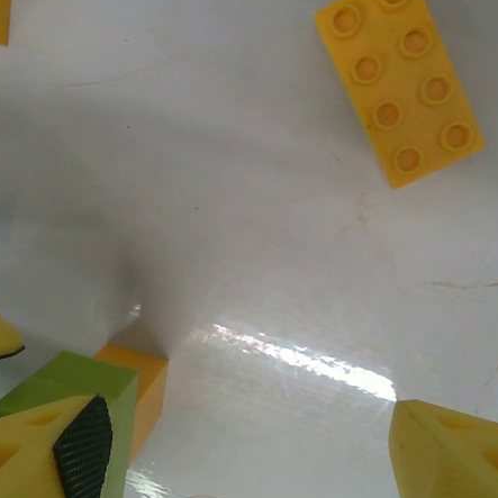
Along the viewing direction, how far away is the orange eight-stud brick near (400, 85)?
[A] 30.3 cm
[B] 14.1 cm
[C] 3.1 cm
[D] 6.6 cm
B
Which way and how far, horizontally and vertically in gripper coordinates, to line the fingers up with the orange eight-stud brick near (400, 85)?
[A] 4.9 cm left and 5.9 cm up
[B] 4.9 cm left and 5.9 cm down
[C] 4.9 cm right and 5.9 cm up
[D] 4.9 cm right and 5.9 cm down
C
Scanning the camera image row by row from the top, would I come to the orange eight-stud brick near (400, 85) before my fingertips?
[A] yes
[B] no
A
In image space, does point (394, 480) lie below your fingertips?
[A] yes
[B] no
A
